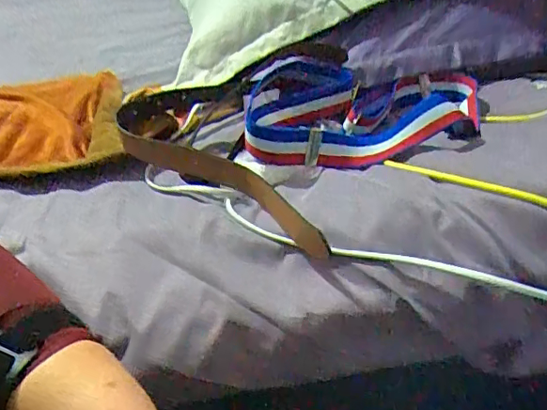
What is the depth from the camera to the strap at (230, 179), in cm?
41.6
